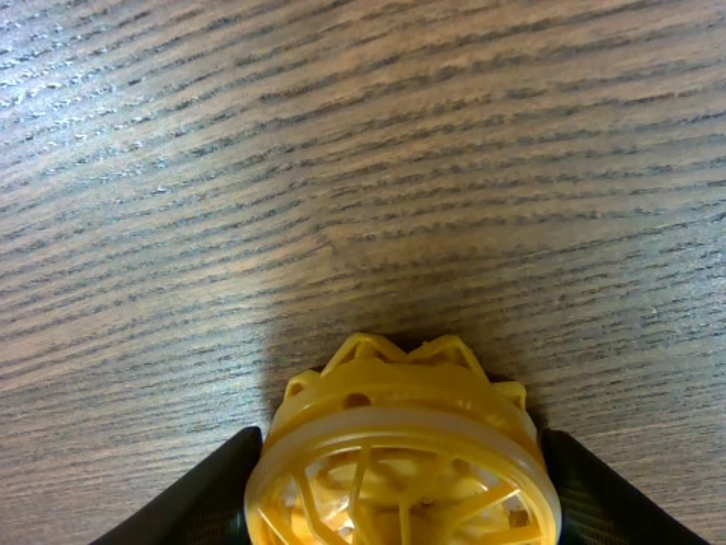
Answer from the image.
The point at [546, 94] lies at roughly 2.6 in from the camera.
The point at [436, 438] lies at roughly 2.8 in from the camera.
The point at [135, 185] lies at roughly 3.2 in from the camera.
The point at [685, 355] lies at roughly 3.3 in from the camera.
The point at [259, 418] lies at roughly 4.0 in from the camera.
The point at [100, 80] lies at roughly 2.9 in from the camera.
